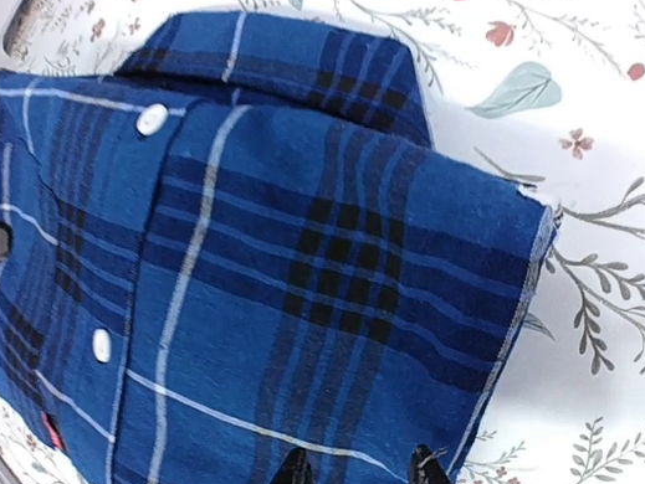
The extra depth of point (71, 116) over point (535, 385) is 31 millimetres.
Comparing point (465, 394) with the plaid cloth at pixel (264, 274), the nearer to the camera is point (465, 394).
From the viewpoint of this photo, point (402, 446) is 118 millimetres away.
